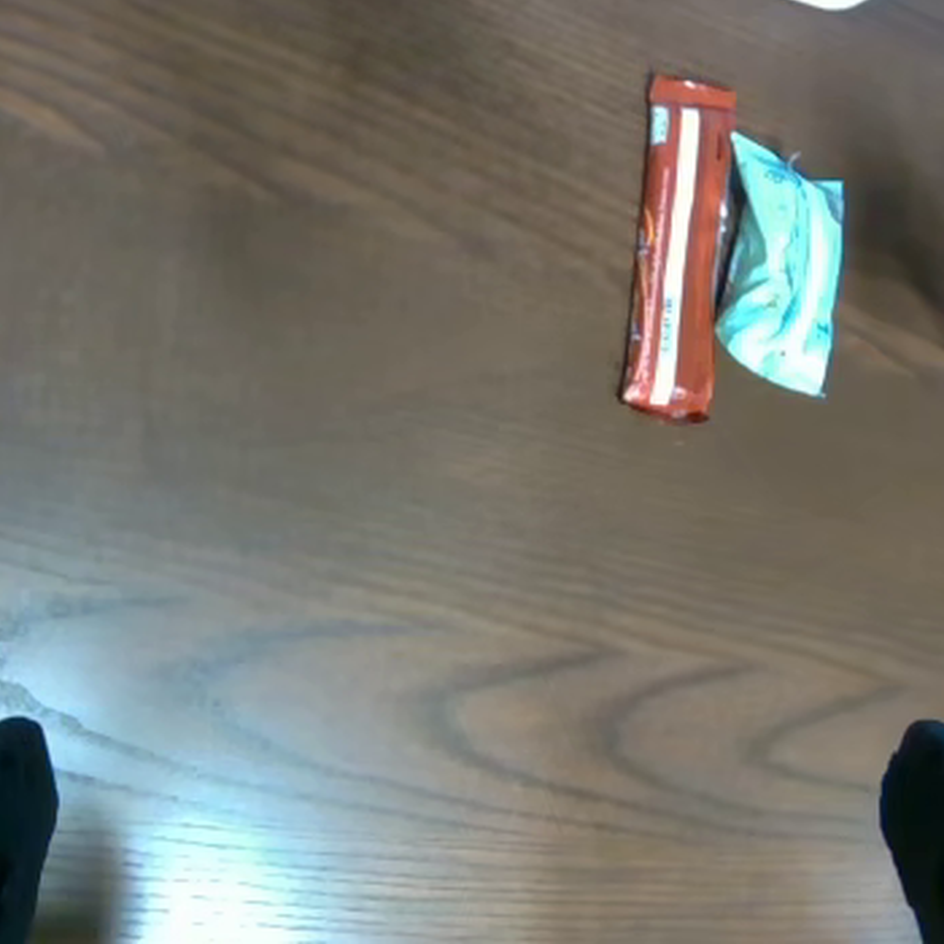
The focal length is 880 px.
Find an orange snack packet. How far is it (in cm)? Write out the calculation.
Position in the image: (691, 109)
Opposite edges: (664, 417), (695, 81)
Apparent size = sqrt((695 - 664)**2 + (417 - 81)**2) = 337 px
Real size ~ 17.4 cm
Depth = focal length * real size / apparent size = 880 * 17.4 / 337 = 45.4 cm
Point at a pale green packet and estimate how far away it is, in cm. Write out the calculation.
Position in the image: (783, 271)
Opposite edges: (771, 378), (789, 165)
Apparent size = sqrt((789 - 771)**2 + (378 - 165)**2) = 214 px
Real size ~ 11.0 cm
Depth = focal length * real size / apparent size = 880 * 11.0 / 214 = 45.2 cm
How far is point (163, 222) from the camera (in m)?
0.380
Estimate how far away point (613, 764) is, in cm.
45.3
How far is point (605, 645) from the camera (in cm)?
45.0
